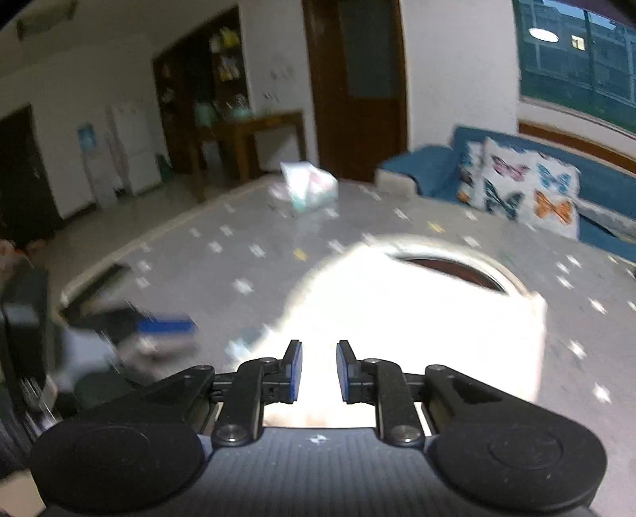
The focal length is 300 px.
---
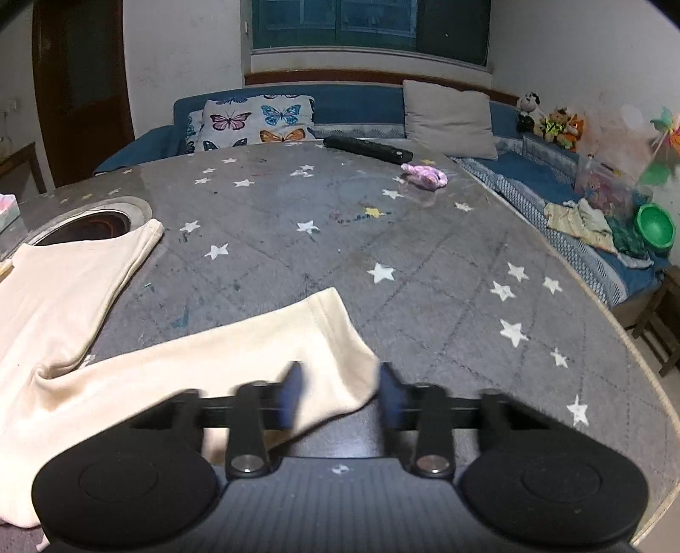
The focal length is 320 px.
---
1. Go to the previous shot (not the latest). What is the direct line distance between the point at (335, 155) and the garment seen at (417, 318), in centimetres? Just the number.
244
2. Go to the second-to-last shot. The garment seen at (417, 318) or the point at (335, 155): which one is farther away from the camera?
point at (335, 155)
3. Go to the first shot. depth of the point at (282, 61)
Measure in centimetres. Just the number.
214
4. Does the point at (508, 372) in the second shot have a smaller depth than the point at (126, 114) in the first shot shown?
Yep.
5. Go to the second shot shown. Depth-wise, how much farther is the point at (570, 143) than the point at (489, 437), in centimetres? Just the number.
135
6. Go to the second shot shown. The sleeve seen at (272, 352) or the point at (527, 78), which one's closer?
sleeve seen at (272, 352)
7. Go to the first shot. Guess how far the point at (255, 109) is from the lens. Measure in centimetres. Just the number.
258
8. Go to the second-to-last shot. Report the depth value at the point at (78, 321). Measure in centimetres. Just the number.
19
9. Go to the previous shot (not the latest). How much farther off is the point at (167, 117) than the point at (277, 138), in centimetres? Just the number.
91
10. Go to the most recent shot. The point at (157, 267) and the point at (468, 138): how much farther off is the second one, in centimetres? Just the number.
134
